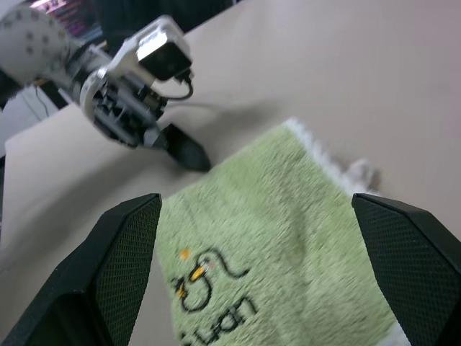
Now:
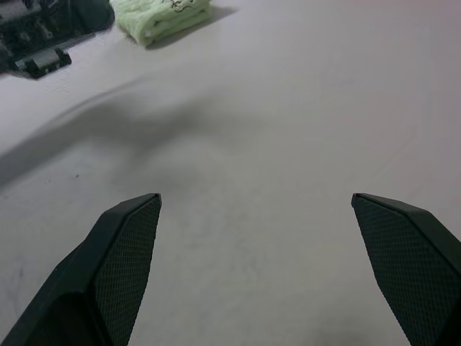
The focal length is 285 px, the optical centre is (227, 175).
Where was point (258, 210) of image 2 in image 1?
[338, 247]
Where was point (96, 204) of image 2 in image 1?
hidden
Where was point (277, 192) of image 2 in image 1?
hidden
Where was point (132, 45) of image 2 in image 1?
hidden
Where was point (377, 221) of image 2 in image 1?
on the gripper
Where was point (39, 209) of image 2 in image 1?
hidden
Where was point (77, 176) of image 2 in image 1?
hidden
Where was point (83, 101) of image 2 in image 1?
hidden
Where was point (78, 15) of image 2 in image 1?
moved
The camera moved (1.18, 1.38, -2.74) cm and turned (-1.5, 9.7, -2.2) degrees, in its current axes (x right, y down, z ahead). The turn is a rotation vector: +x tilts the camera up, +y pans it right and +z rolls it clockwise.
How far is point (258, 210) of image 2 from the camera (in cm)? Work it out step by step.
Same point in image 1: (338, 247)
Lens distortion: small
Without the rotation = (338, 247) rotated by (1.5, -9.7, 2.2) degrees = (282, 239)
Shift in y = 239 - 210 = 29 px
Pixels from centre = 239 - 175 = 64 px
Depth = (focal length · move down - pixels from centre · move ahead) / shift = (285 · 1.38 - 64 · (-2.74)) / 29 = (393.3 - (-175.36)) / 29 = 568.66 / 29 = 19.6 cm
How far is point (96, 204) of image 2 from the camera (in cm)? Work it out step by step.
Same point in image 1: hidden, so can't triangulate
Estimated depth ≈ 23.7 cm
